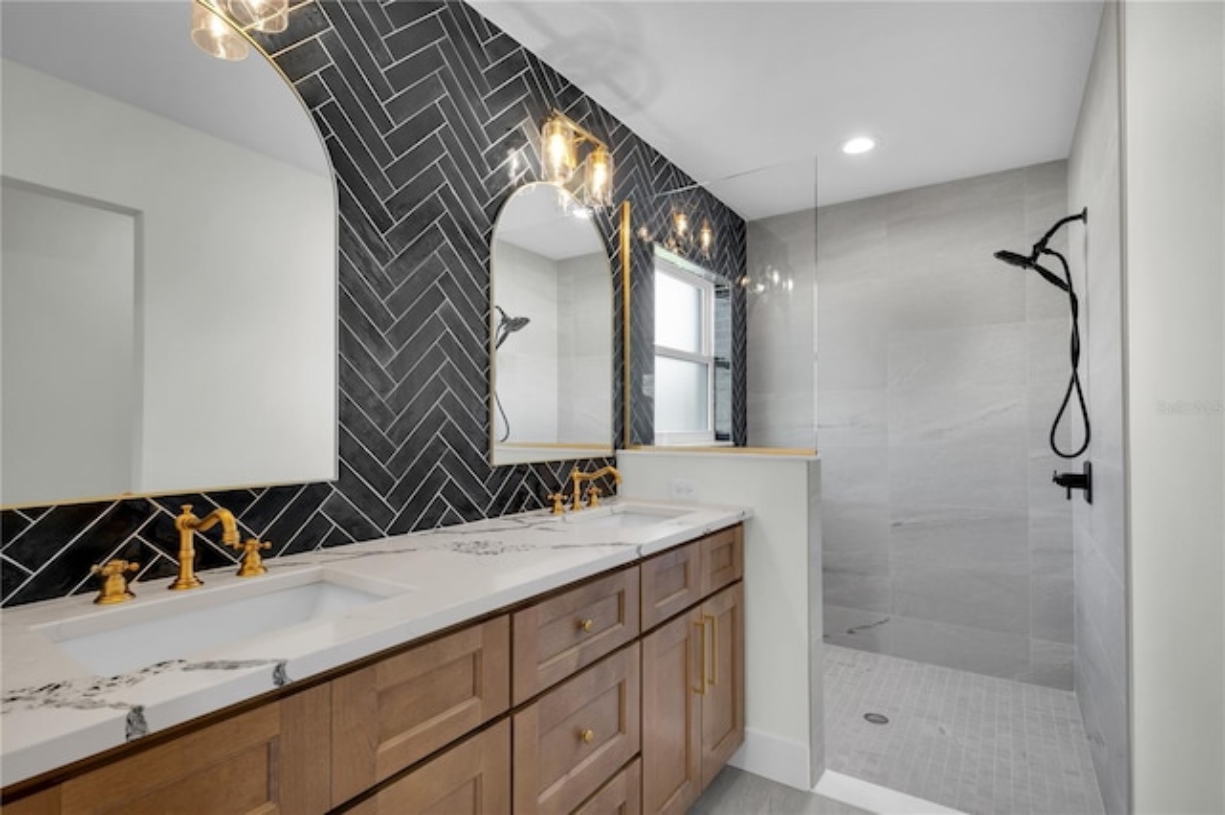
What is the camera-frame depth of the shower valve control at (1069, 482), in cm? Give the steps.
Edges: (1088, 460), (1088, 503)
Real size parallel to the image plane ≈ 16.9 cm
Size in pixels = 503 − 460 = 43 px
Focal length ≈ 580 px
Depth = focal length × real size / size in pixels = 580 × 16.9 / 43 = 228.0 cm
